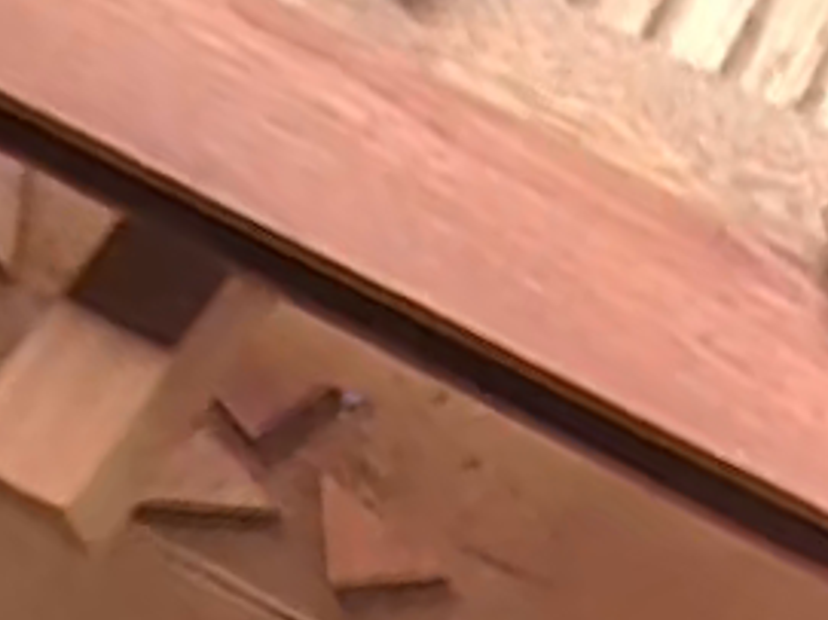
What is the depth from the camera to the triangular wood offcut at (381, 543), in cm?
99.1
